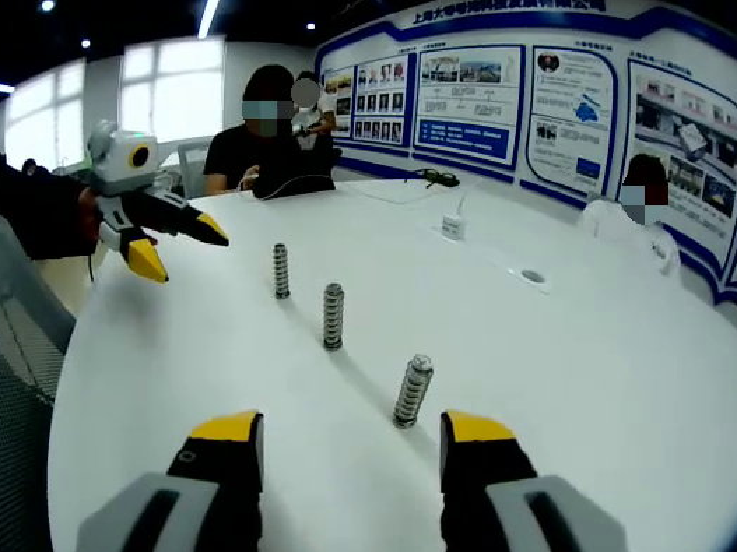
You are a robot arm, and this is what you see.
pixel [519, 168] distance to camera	194.3 cm
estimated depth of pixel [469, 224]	61.0 cm
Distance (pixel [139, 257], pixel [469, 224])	59.3 cm
